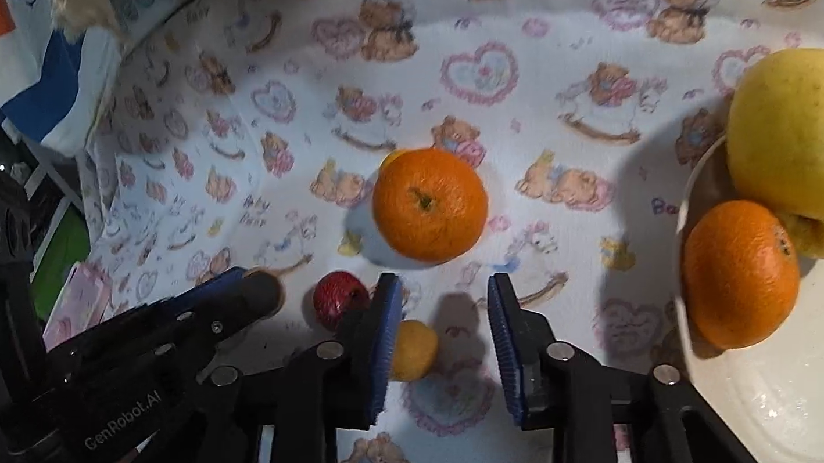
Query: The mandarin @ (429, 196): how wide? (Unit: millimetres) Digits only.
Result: 49
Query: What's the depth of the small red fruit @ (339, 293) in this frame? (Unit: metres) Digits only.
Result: 0.14
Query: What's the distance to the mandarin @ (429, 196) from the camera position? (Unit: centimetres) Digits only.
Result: 14
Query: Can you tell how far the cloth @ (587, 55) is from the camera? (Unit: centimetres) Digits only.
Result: 14
